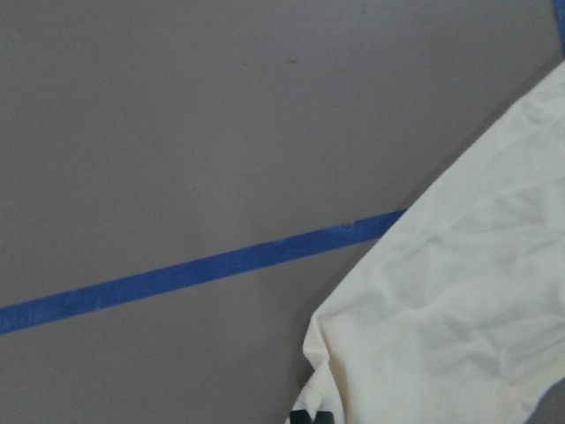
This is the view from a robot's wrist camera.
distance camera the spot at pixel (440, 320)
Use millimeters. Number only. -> 180
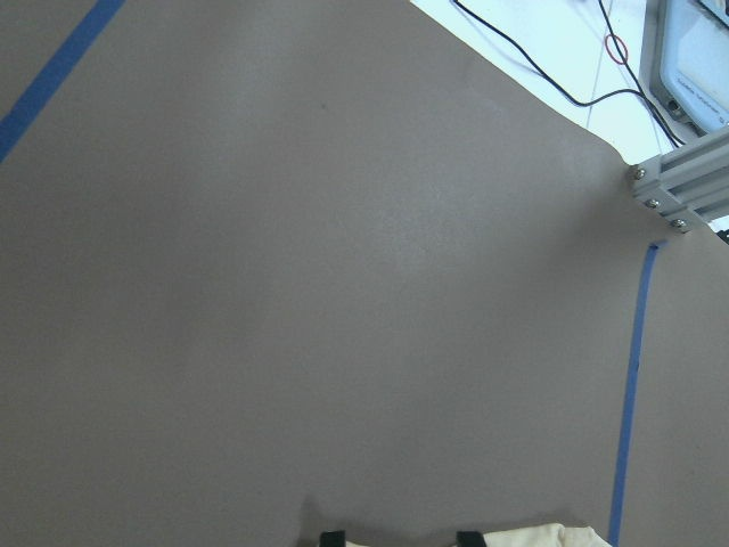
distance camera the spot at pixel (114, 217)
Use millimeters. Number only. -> 247
